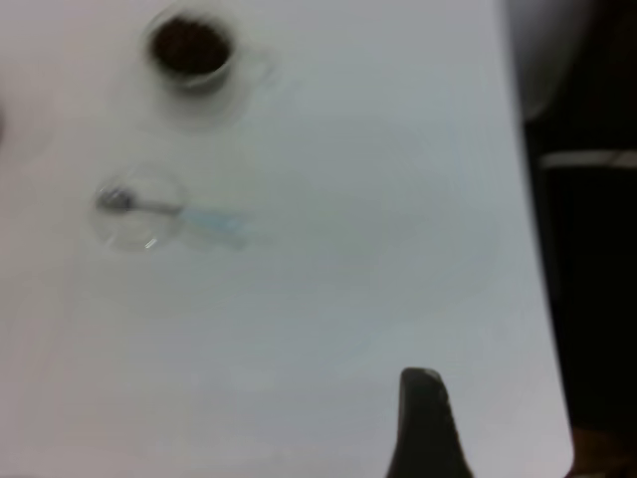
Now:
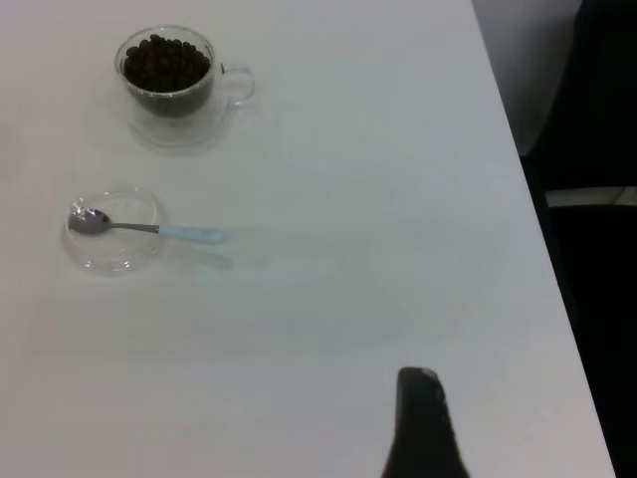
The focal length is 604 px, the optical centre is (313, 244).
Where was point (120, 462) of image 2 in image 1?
[149, 424]
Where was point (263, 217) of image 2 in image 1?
[277, 199]
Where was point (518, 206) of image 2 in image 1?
[519, 195]
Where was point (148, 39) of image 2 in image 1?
[172, 21]
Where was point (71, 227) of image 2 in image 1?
[99, 206]
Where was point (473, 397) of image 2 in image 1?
[462, 377]
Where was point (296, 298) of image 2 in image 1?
[306, 279]
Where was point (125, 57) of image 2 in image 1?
[152, 38]
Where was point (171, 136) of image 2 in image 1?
[191, 113]
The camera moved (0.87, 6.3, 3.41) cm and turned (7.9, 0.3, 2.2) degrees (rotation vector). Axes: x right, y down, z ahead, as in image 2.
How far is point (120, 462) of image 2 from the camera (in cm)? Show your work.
Match in image 1: (149, 424)
Lens distortion: small
With the camera's turn undone = (149, 424) rotated by (-7.9, -0.3, -2.2) degrees = (146, 526)
Parallax in y = 526 − 462 = 64 px
Pixels from centre = 526 − 244 = 282 px
Depth = (focal length × move down − pixels from centre × move ahead) ÷ parallax = (604 × 6.3 − 282 × 3.41) ÷ 64 = (3805.2 − 961.62) ÷ 64 = 2843.58 ÷ 64 = 44.4 cm
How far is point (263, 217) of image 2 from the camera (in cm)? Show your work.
Match in image 1: (277, 199)
Lens distortion: small
With the camera's turn undone = (277, 199) rotated by (-7.9, -0.3, -2.2) degrees = (274, 284)
Parallax in y = 284 − 217 = 67 px
Pixels from centre = 284 − 244 = 40 px
Depth = (focal length × move down − pixels from centre × move ahead) ÷ parallax = (604 × 6.3 − 40 × 3.41) ÷ 67 = (3805.2 − 136.4) ÷ 67 = 3668.8 ÷ 67 = 54.8 cm
